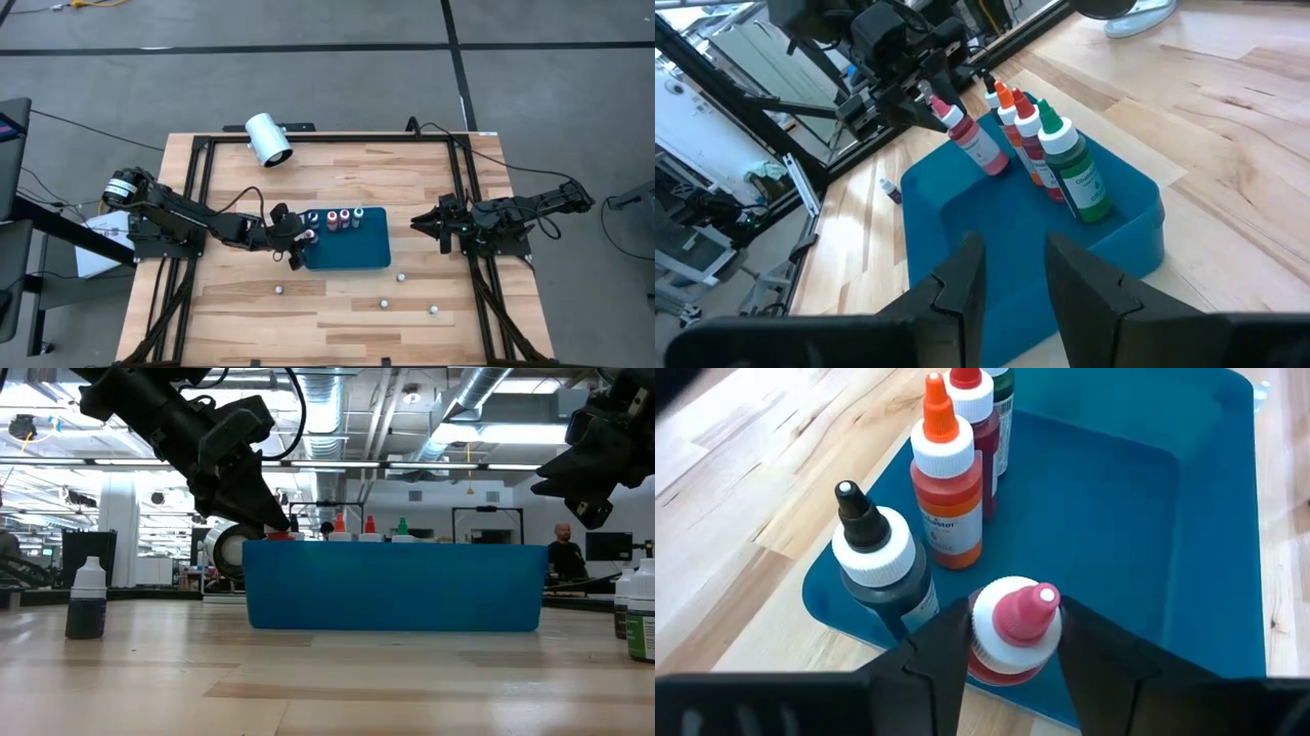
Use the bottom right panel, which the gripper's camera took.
Give me the in-plane correction for aiming the gripper at the orange bottle @ (x=950, y=489).
A) right by 2.6 centimeters / down by 3.2 centimeters
B) left by 2.6 centimeters / down by 3.2 centimeters
C) right by 2.6 centimeters / up by 3.2 centimeters
D) left by 2.6 centimeters / up by 3.2 centimeters

D

Robot self-check: advance 7 centimeters in gripper direction; still short of the orange bottle @ (x=950, y=489)?
A) No
B) Yes

A

the pink-capped bottle @ (x=1007, y=635) less than 3.3 centimeters from the end effector fingertips
A) Yes
B) No

A

